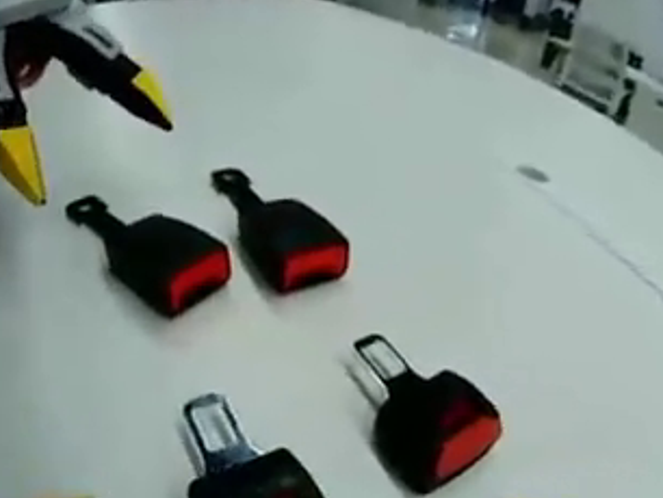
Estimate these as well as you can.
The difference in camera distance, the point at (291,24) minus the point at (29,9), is eight hundred sixty-two millimetres.
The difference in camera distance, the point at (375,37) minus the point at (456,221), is six hundred eighty-six millimetres.
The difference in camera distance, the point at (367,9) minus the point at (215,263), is one thousand four hundred eighty-six millimetres.
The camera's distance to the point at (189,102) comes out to five hundred thirty-one millimetres.
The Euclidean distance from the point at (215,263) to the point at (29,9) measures two hundred fourteen millimetres.
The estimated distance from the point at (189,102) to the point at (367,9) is one thousand five hundred six millimetres.
